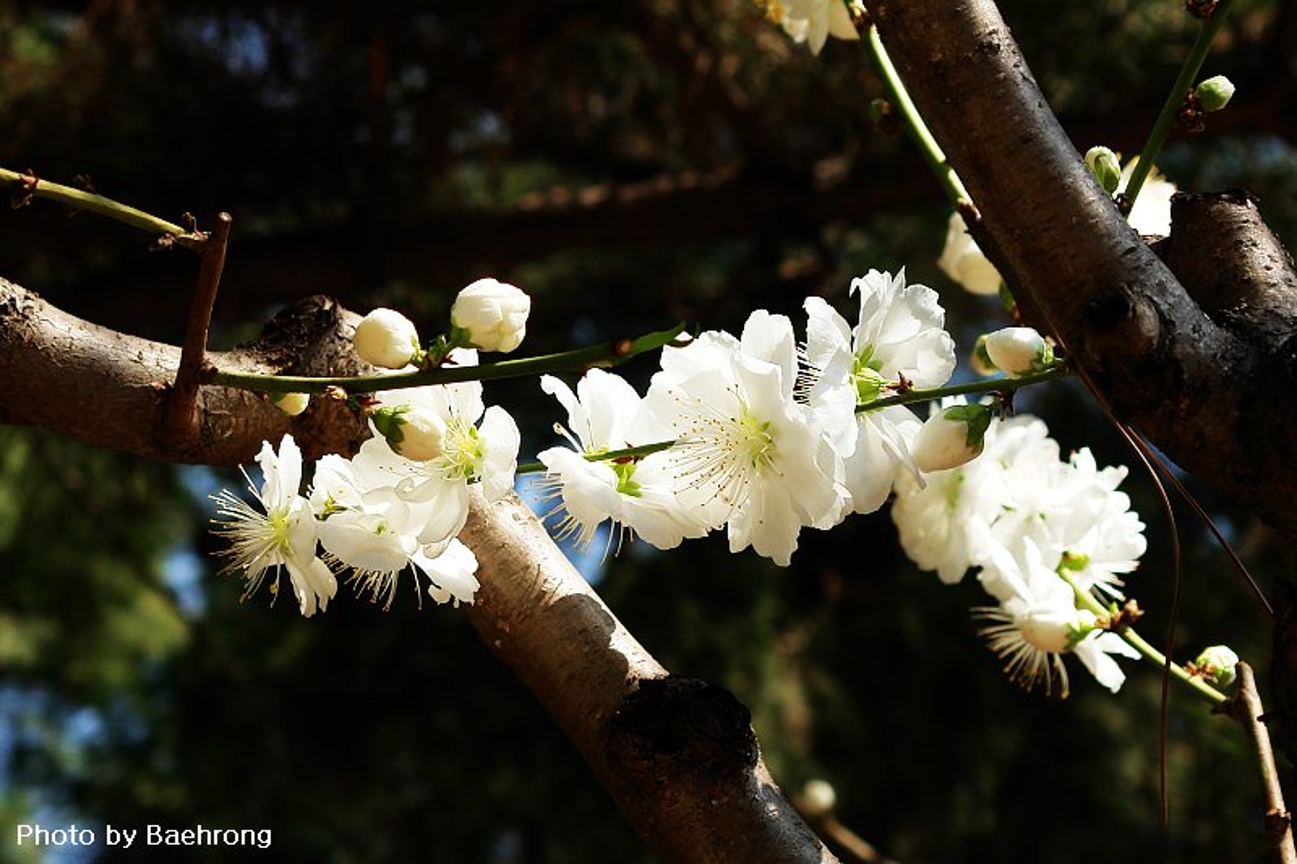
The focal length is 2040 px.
Operator: In person, which is bigger, the thin stem near (453, 373) or the bare twig near (195, 339)?
Options: the bare twig | the thin stem
Robot: the thin stem
Operator: Measure the white blossom near (744, 436) for me, longest side.
Options: 0.025 m | 0.042 m | 0.015 m
Robot: 0.042 m
Operator: From this vantage point, how far off is the white blossom near (744, 436)?
Options: 0.361 m | 0.171 m
Robot: 0.361 m
Operator: When you look at this photo, can you tell me which of the two, the thin stem near (453, 373) or the flower bud near (967, 260), is positioned farther away from the camera that took it?
Options: the thin stem | the flower bud
Robot: the flower bud
